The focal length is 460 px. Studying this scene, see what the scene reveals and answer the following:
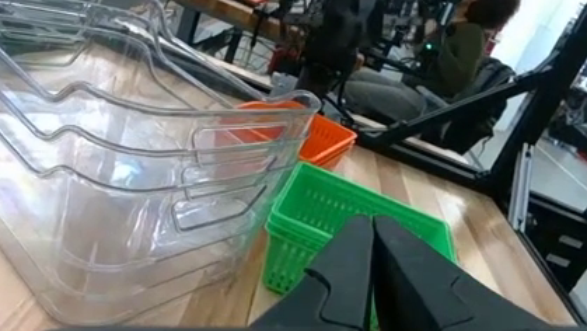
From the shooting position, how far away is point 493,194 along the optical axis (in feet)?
2.581

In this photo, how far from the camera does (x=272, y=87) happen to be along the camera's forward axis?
83.3 cm

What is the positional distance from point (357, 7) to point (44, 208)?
20.58 inches

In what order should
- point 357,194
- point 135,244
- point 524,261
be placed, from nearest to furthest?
point 135,244 → point 357,194 → point 524,261

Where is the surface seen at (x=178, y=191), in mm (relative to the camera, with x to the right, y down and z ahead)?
(-67, 15, 274)

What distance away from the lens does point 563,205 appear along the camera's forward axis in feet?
2.792

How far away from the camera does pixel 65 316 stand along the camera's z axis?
295 mm

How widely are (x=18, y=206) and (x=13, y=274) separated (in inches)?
1.87

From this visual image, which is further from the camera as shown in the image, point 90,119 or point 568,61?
point 568,61

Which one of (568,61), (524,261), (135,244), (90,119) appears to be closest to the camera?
(90,119)

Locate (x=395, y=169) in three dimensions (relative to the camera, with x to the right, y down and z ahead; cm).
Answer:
(17.0, 0.6, 74.1)

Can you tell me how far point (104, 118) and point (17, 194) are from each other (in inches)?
4.17

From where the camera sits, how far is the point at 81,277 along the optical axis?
29.0cm

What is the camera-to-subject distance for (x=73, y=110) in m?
0.239

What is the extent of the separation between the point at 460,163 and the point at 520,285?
1.074 ft

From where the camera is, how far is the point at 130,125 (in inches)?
9.21

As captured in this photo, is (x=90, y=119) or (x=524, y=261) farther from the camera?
(x=524, y=261)

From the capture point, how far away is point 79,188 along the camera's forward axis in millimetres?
250

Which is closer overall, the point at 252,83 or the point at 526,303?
the point at 526,303

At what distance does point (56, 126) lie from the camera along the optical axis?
0.250 m

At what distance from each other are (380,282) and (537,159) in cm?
80.1

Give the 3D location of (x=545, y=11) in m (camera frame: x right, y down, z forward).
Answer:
(2.295, -1.399, 3.886)

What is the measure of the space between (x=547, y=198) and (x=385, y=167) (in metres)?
0.363
